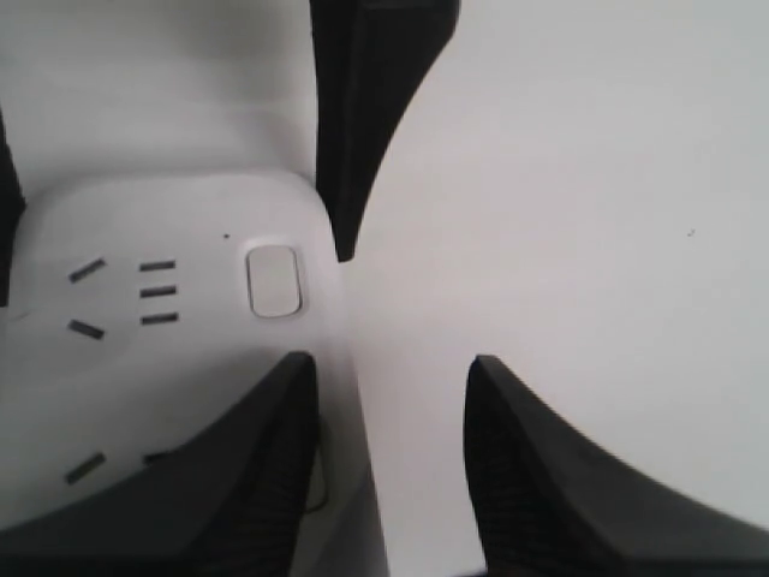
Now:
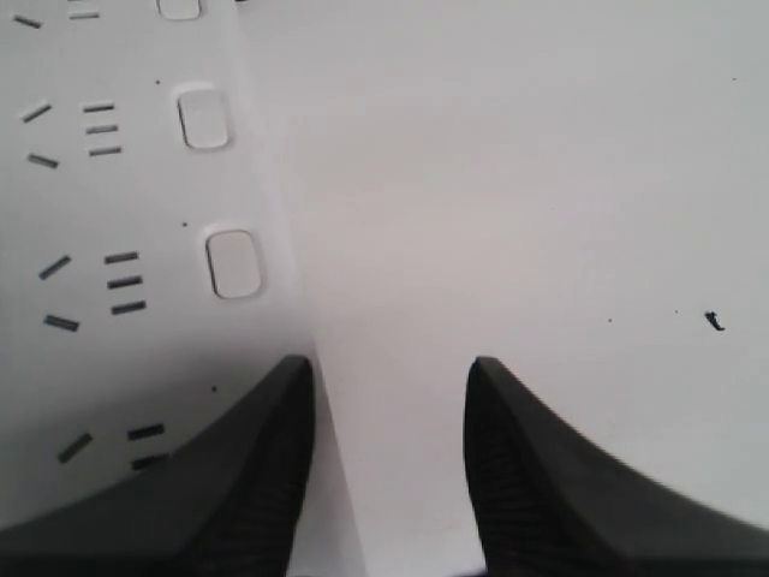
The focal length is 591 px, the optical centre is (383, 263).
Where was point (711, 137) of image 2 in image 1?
out of view
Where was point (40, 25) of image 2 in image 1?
[102, 330]
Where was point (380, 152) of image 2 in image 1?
hidden
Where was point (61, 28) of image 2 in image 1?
[130, 333]
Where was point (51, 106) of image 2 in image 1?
[104, 456]
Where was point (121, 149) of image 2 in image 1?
hidden
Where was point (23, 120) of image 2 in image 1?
[65, 480]
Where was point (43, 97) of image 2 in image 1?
[96, 442]
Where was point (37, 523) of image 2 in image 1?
on the gripper
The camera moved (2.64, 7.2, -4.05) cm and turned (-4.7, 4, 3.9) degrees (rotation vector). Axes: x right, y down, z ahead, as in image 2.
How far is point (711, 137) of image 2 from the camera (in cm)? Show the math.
In image 1: out of view, so can't triangulate
Depth by eye ≈ 23.7 cm
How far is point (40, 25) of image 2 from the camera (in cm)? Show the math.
In image 1: (102, 330)
Lens distortion: small
With the camera's turn undone = (102, 330) rotated by (4.7, -4, -3.9) degrees = (56, 304)
Parallax in y = 304 - 25 = 279 px
Pixels from centre = 304 - 263 = 41 px
Depth = (focal length × move down - pixels from centre × move ahead) / parallax = (591 × 7.2 - 41 × (-4.05)) / 279 = (4255.2 - (-166.05)) / 279 = 4421.25 / 279 = 15.8 cm
